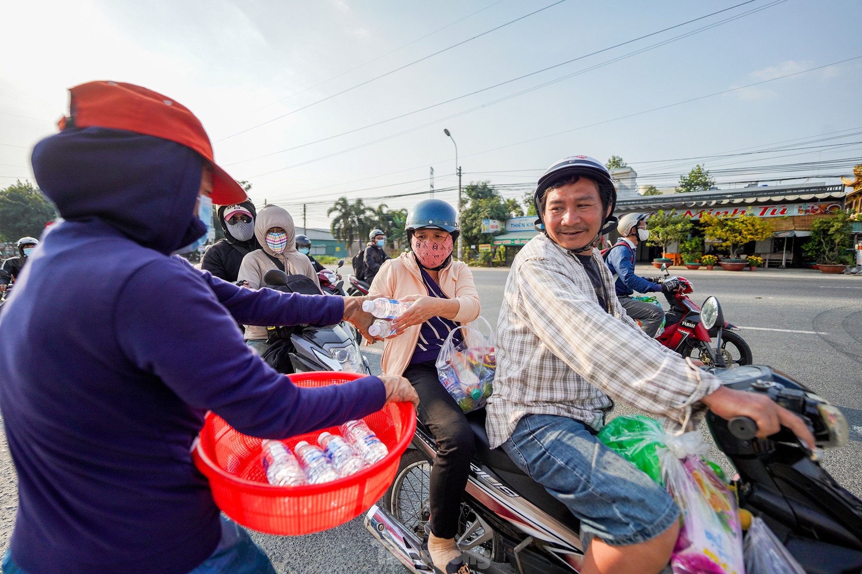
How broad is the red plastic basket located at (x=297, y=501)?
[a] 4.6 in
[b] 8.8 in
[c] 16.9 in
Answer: c
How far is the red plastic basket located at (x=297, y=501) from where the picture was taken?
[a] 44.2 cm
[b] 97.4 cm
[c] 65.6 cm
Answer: b
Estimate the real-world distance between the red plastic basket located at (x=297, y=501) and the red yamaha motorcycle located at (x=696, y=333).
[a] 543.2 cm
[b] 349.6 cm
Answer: b
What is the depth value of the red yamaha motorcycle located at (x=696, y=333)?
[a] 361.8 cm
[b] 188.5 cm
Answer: a
